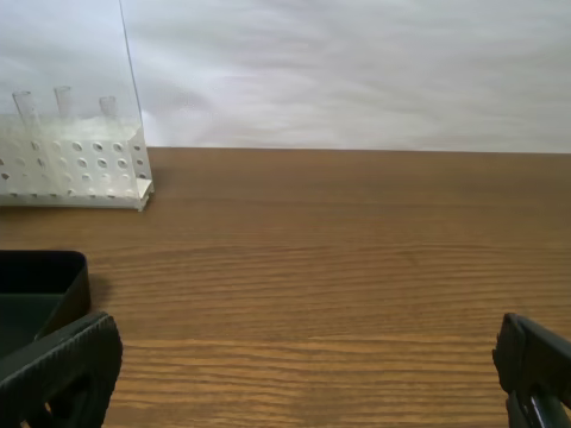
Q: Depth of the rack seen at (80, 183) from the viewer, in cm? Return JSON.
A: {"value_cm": 45.4}
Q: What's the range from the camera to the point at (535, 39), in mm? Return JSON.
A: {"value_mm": 538}
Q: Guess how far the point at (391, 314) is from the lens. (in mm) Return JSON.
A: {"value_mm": 329}
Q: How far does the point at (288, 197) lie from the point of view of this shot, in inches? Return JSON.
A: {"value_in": 19.5}
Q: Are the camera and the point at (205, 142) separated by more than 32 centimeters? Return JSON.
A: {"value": true}
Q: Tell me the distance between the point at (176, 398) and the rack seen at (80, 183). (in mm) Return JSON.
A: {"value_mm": 295}
